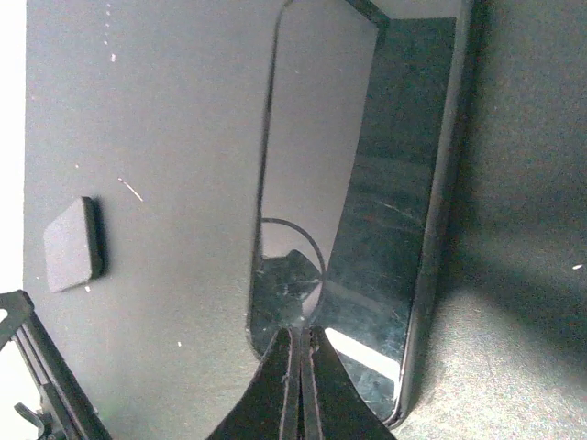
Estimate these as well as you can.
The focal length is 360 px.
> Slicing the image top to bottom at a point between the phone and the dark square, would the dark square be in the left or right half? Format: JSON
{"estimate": "left"}
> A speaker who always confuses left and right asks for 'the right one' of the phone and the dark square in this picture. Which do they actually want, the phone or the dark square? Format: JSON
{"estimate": "the dark square"}
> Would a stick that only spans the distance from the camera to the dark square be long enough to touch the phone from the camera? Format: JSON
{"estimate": "yes"}
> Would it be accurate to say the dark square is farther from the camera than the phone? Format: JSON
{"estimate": "yes"}
